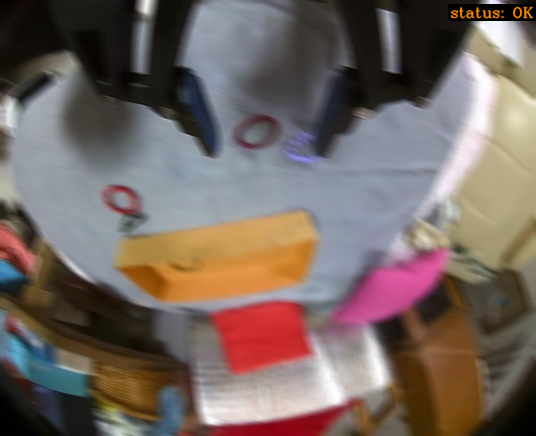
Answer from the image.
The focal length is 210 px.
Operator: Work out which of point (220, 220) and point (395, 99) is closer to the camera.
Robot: point (395, 99)
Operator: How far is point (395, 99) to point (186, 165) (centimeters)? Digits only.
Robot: 24.6
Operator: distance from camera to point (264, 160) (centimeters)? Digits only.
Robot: 27.4
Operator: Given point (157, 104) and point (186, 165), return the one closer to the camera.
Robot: point (157, 104)
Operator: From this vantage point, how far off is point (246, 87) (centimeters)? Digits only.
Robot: 20.0
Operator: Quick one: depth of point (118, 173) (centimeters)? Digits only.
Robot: 23.0
